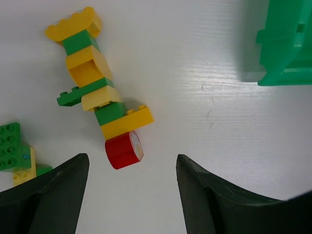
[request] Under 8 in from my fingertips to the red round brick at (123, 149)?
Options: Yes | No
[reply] Yes
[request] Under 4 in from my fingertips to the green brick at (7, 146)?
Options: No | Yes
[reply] No
